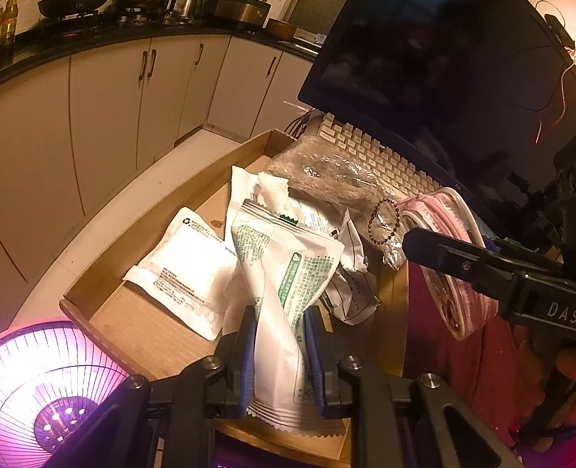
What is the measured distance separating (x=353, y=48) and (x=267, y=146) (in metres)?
0.225

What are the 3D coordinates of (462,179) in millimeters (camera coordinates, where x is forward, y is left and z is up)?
(425, -354, 113)

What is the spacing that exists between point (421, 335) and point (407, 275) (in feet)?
0.253

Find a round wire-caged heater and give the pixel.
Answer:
[29,399]

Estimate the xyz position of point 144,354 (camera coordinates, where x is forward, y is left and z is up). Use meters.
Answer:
(0.126, 0.088, -0.073)

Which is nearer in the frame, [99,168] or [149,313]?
[149,313]

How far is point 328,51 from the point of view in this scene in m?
0.336

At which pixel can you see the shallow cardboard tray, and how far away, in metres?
(145, 333), 0.136 metres

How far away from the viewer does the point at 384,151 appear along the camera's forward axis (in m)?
0.425

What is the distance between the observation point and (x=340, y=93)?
0.383 meters

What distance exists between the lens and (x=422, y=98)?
1.140ft

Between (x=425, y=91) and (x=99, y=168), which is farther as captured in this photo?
(x=99, y=168)

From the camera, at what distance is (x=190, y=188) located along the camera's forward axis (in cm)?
19.7

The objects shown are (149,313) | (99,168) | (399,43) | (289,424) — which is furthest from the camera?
(99,168)

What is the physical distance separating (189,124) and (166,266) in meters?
1.563

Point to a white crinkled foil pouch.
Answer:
(283, 299)

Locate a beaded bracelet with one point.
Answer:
(383,226)

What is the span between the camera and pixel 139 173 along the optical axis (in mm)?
1159

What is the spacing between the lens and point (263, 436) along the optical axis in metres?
0.121

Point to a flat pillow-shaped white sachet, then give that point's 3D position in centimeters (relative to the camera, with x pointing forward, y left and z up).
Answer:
(187, 269), at (16.4, 6.9, -2.4)

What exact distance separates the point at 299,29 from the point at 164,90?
1290 mm

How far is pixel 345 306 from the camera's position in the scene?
0.193 meters
